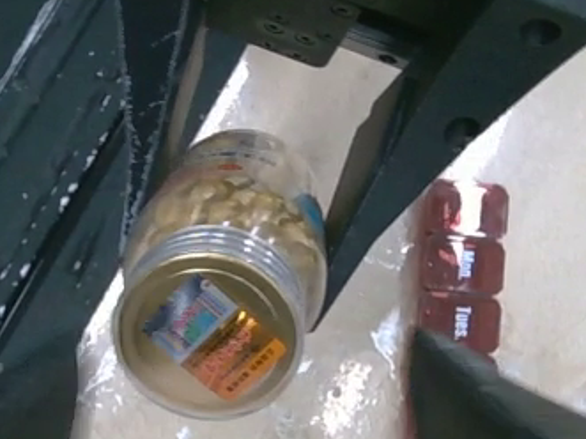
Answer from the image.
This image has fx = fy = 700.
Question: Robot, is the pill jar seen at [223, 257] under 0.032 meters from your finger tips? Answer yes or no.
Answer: Yes

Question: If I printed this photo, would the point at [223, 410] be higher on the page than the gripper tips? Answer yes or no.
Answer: No

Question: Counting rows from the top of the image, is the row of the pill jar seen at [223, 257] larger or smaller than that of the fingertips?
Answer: Smaller

